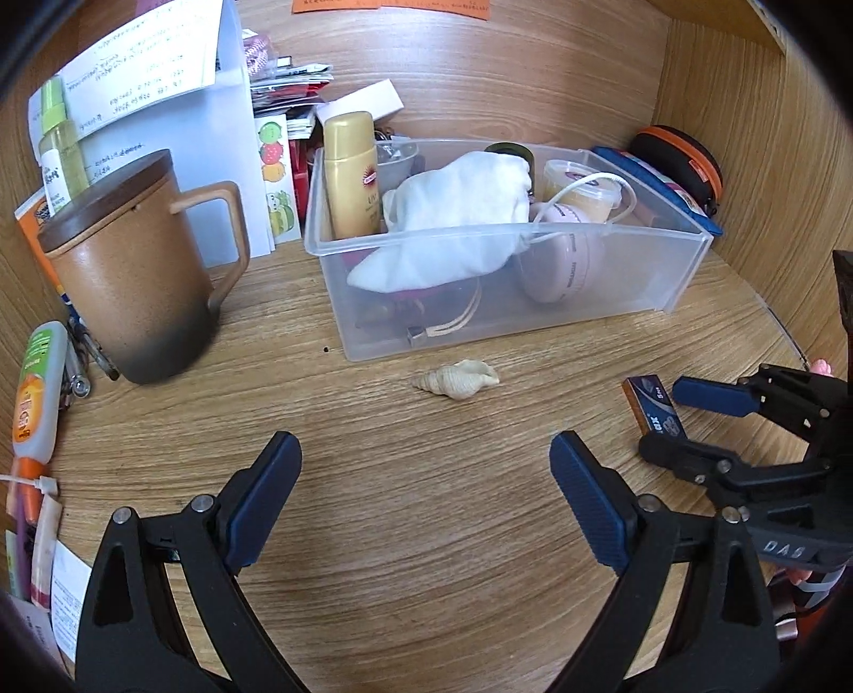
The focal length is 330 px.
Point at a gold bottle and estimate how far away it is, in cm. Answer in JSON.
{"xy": [352, 171], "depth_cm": 17.1}
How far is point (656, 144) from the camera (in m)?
0.309
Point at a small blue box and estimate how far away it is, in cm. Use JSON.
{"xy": [653, 411], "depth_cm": 14.7}
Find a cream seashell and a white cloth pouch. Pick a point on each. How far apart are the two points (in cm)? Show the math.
Cream seashell: pixel (459, 379), depth ≈ 14.8 cm
White cloth pouch: pixel (459, 214), depth ≈ 13.8 cm
Offset across the image ≈ 7.4 cm
Depth offset = 14.8 - 13.8 = 1.0 cm
Distance = √(offset across the image² + depth offset²) = √(7.4² + 1.0²) = 7.5 cm
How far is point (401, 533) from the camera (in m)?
0.114
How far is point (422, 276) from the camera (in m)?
0.136
